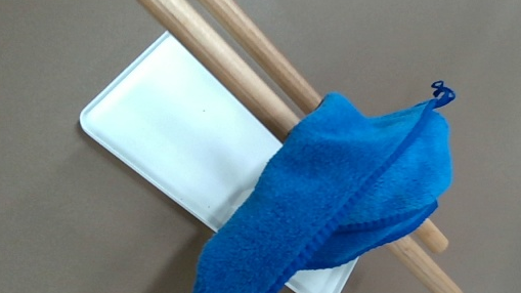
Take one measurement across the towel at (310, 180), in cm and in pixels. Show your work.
Real size ≈ 7.0 cm
Opposite edges: (288, 136), (350, 260)
Size in pixels = sqrt((350 - 288)^2 + (260 - 136)^2) = 139 px
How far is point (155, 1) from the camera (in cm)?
16.2
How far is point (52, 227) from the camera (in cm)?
24.5
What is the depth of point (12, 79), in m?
0.243
